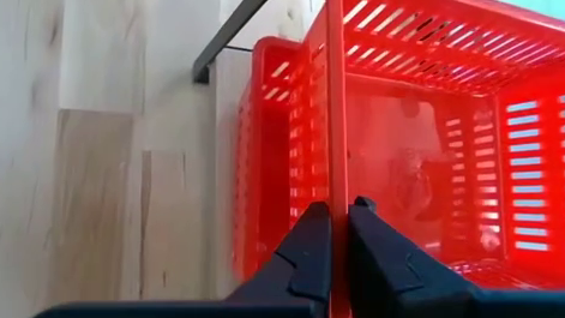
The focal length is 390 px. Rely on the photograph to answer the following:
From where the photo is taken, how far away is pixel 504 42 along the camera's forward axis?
0.162 meters

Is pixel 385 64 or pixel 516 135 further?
pixel 516 135

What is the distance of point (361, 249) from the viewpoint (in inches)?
3.10

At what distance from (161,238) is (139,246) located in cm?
1.3

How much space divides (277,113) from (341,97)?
0.236 ft

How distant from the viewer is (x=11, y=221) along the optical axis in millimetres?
200

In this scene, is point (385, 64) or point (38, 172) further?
point (38, 172)

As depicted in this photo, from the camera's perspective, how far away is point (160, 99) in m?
0.242

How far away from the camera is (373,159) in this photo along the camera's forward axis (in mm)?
188

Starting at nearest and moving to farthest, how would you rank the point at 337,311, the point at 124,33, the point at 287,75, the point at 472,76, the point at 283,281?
the point at 283,281 → the point at 337,311 → the point at 287,75 → the point at 472,76 → the point at 124,33

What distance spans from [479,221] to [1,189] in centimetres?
24.6

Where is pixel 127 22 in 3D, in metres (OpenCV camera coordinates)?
(-0.094, -0.083, 0.238)

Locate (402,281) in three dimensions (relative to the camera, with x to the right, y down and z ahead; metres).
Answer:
(0.020, 0.020, 0.063)

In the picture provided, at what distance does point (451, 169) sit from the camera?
0.661 feet

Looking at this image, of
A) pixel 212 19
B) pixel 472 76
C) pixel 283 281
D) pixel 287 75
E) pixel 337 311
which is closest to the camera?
pixel 283 281

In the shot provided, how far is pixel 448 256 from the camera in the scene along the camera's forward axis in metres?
0.196

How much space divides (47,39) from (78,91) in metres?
0.033

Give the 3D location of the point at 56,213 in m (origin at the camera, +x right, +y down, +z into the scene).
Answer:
(-0.119, 0.029, 0.210)

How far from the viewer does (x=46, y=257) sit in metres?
0.206

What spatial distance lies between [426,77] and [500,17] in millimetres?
53

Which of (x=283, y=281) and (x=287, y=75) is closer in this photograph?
(x=283, y=281)

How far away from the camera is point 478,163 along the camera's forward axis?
20.6 cm

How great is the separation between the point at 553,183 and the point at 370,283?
165 mm
